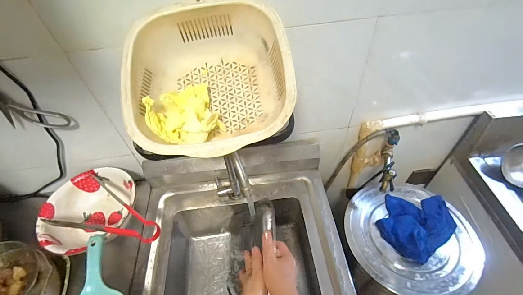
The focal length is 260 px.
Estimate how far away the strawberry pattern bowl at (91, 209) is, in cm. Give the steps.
Opposite edges: (37, 239), (133, 180)
Real size ≈ 29.6 cm
Size in pixels = √((133 − 37)² + (239 − 180)²) = 113 px
Distance from the camera = focal length × real size / size in pixels = 260 × 29.6 / 113 = 68.1 cm
